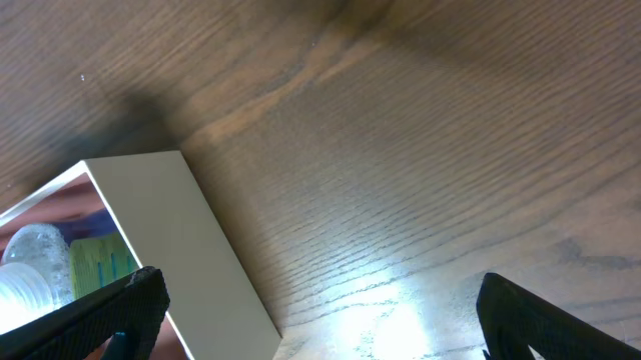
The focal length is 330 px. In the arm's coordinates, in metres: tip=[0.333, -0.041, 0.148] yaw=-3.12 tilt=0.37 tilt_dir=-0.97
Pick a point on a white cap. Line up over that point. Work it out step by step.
White cap: pixel (25, 291)
Spot straight below the gripper: (362, 199)
Offset right in the image ≈ -0.177 m
Offset up in the image ≈ -0.038 m
Image right, in the arm's axes = (cos(yaw), sin(yaw)) = (cos(-3.12), sin(-3.12)) = (-1.000, -0.022)
Image up, in the arm's axes = (-sin(yaw), cos(yaw)) = (0.022, -1.000)
Move = offset right × image right + offset up × image up = -0.177 × (-1.000, -0.022) + (-0.038) × (0.022, -1.000) = (0.176, 0.042) m
Goal = tip + move = (0.333, -0.041) + (0.176, 0.042) = (0.509, 0.001) m
Length of the move = √(0.176² + 0.042²) = 0.181 m
Lined up already (within 0.02 m)? 0.181 ≥ 0.02, so no
